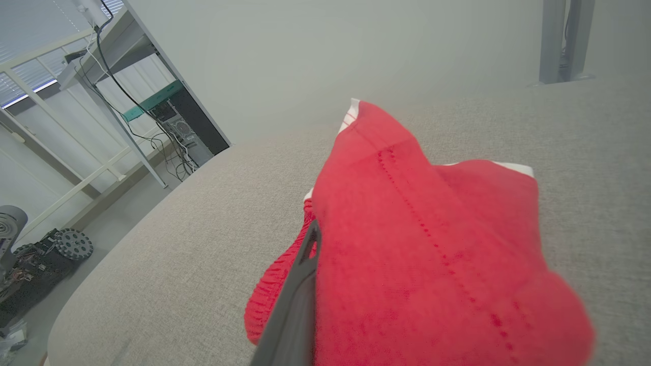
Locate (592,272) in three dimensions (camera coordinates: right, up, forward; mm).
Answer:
(123, -32, 110)

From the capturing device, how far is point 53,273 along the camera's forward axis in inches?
43.10

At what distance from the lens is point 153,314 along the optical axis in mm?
251

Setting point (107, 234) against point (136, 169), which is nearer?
point (107, 234)

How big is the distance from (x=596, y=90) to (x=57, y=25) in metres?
2.345

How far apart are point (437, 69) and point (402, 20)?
0.404 feet

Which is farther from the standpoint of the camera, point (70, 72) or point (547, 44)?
point (70, 72)

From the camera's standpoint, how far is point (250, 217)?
0.296 metres

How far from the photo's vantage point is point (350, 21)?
0.532 meters

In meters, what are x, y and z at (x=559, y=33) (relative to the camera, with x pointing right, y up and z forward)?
(0.408, 0.298, 0.414)

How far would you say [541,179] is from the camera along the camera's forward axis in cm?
15.6

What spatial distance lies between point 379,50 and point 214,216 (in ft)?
1.613

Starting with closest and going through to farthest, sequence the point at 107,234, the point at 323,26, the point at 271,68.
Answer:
the point at 323,26
the point at 271,68
the point at 107,234

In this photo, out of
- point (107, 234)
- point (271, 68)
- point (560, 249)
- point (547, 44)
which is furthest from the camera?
point (107, 234)

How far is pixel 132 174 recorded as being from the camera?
1701 mm

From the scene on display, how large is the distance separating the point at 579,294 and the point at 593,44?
555mm

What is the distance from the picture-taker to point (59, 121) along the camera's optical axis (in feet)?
4.754

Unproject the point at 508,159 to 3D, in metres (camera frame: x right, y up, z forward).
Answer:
(0.134, 0.032, 0.181)

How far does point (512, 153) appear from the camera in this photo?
0.184 metres

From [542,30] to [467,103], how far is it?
33.0 centimetres

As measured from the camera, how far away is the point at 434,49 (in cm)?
50.6

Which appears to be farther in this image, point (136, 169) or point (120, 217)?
point (136, 169)

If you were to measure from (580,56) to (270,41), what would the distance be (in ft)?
2.124
